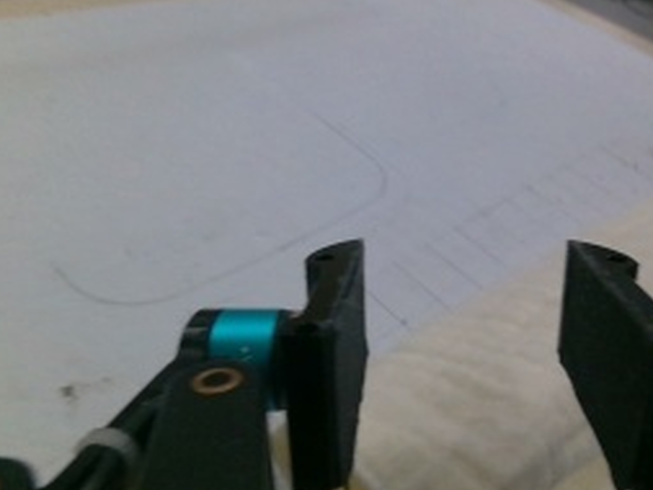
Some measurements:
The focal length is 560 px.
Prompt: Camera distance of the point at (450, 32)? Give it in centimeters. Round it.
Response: Looks like 44 cm.

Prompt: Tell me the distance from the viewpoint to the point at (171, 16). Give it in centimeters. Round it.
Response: The point at (171, 16) sits about 37 cm away.

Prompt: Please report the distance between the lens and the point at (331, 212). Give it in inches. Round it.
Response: About 10 in.

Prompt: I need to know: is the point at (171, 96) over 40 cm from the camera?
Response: No.

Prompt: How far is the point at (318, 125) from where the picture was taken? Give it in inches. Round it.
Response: I'd say 12 in.

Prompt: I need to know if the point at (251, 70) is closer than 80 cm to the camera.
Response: Yes.

